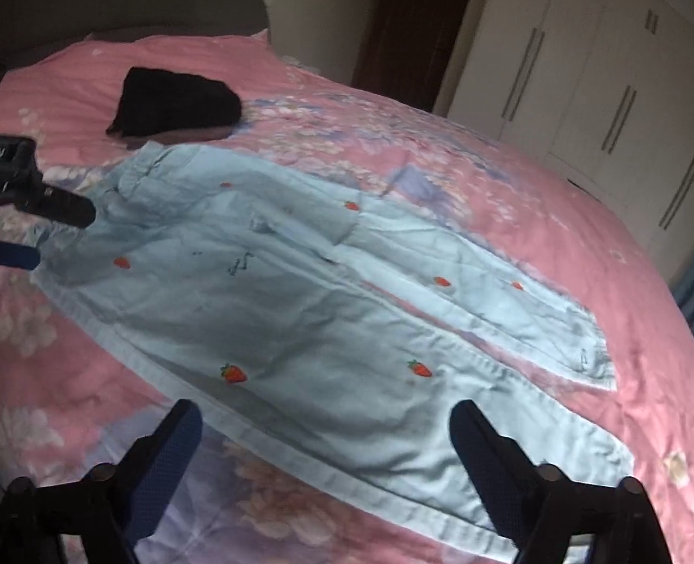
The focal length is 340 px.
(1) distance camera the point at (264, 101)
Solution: ~77.7 cm
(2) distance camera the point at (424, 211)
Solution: ~49.2 cm
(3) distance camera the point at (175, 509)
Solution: ~13.8 cm
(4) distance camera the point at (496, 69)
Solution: ~185.6 cm
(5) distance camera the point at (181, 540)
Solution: ~12.5 cm
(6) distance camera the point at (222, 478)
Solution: ~16.3 cm
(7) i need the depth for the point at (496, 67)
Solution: ~184.0 cm
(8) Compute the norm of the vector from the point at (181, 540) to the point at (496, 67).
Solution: ~265.7 cm
